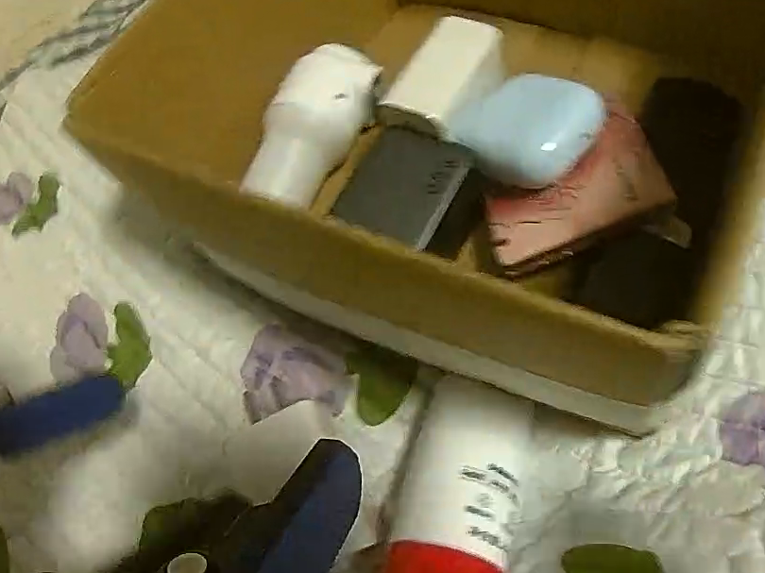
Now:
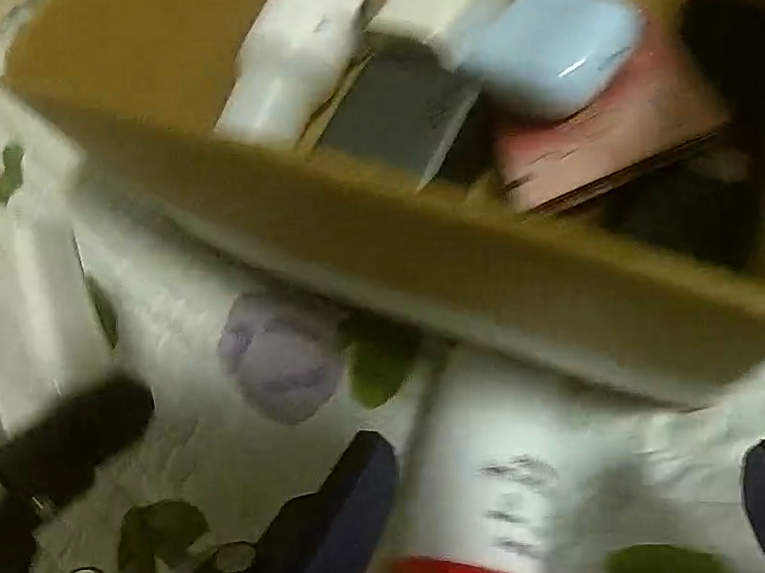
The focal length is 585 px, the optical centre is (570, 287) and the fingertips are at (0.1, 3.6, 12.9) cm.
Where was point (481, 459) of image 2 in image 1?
[463, 466]
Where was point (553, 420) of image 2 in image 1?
[525, 440]
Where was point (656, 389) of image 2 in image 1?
[609, 418]
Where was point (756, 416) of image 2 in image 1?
[693, 443]
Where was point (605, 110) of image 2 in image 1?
[576, 183]
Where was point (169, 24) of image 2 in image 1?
[205, 85]
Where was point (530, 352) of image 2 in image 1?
[507, 384]
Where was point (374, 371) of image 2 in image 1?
[376, 395]
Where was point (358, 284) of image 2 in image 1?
[365, 322]
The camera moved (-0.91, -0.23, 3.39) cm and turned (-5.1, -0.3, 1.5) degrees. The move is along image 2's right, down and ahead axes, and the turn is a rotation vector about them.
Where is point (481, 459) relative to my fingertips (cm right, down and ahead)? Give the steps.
Same point in image 1: (463, 466)
Lens distortion: too large to triangulate
Depth by eye ≈ 13.3 cm
Right of the camera ≈ -2.1 cm
Down from the camera ≈ 4.1 cm
From the fingertips = (right, down, depth) − fingertips = (-2.1, 4.1, 13.3) − (0.1, 3.6, 12.9) = (-2.2, 0.5, 0.4) cm
Between the fingers? maybe
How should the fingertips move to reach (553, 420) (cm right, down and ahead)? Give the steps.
Same point in image 1: (525, 440)
Lens distortion: small
With the camera's turn undone = (525, 440) rotated by (5.1, 0.3, -1.5) degrees = (532, 387)
Shift in y = 387 − 420 = -33 px
Pixels from centre = 387 − 287 = 100 px
Depth = (focal length × move down − pixels from centre × move ahead) / shift = (585 × (-0.23) − 100 × 3.39) / (-33) = (-134.55 − 339) / (-33) = -473.55 / (-33) = 14.3 cm
Right of the camera = (x − centre x) × depth / focal length = (553 − 570) × 14.3 / 585 = -0.4 cm
Down from the camera = (y − centre y) × depth / focal length = (420 − 287) × 14.3 / 585 = 3.3 cm
From the fingertips = (right, down, depth) − fingertips = (-0.4, 3.3, 14.3) − (0.1, 3.6, 12.9) = (-0.5, -0.3, 1.4) cm
Between the fingers? no
